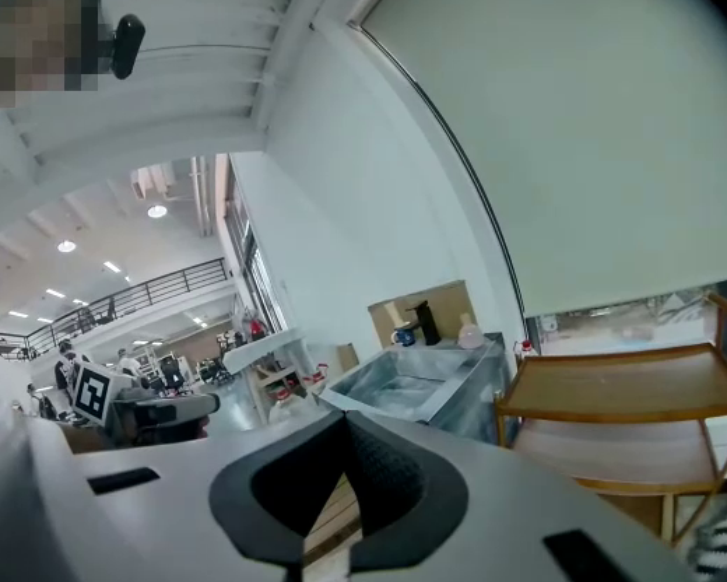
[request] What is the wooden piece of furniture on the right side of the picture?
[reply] A shelf with tiers
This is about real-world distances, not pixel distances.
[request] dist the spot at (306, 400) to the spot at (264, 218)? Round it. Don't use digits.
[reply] One hundred ninety-seven centimetres.
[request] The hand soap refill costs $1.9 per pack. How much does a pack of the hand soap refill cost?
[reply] A pack of the hand soap refill costs $1.9.
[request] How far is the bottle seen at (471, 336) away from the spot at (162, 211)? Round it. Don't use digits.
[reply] Seven hundred fifty-eight centimetres.
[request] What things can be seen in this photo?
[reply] There is a black gripper, a metal sink, a wooden tiered shelf, a black and white square marker, ceiling lights, a railing and some people in the background.
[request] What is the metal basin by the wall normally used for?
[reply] Washing things
